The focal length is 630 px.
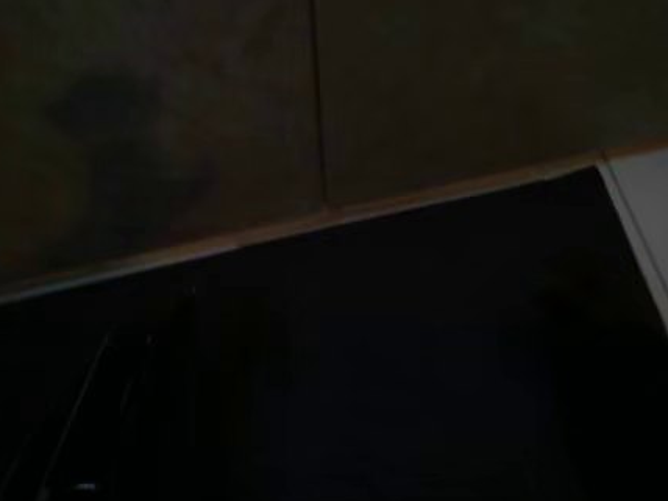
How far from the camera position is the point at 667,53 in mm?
605

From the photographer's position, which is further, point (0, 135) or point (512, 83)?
point (512, 83)

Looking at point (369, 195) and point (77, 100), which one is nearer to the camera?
point (77, 100)

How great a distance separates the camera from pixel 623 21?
1.748 feet

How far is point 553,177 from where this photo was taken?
2.760 feet

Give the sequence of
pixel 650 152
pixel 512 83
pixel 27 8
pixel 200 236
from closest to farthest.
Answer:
pixel 27 8, pixel 512 83, pixel 200 236, pixel 650 152

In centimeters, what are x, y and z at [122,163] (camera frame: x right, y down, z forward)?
(-18.2, -7.6, 53.5)

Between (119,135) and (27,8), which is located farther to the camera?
(119,135)

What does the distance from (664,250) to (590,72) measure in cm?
33.6

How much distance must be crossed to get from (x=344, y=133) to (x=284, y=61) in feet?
0.43

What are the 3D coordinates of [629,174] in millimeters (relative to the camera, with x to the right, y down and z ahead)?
(401, -105, 862)

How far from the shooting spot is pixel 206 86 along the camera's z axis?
472 millimetres

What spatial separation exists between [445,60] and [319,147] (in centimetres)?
14.6

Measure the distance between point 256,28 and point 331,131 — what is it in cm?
16.3

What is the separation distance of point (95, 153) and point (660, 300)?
68.3cm

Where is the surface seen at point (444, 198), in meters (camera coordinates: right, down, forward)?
(0.141, -0.068, 0.818)

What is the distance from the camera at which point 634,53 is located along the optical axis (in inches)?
23.23

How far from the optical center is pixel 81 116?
1.525 ft

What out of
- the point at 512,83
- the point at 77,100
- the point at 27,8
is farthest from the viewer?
the point at 512,83

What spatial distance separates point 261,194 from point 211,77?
211mm

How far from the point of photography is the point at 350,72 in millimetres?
502

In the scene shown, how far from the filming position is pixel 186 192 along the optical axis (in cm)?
61.6

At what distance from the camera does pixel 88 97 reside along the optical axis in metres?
0.45
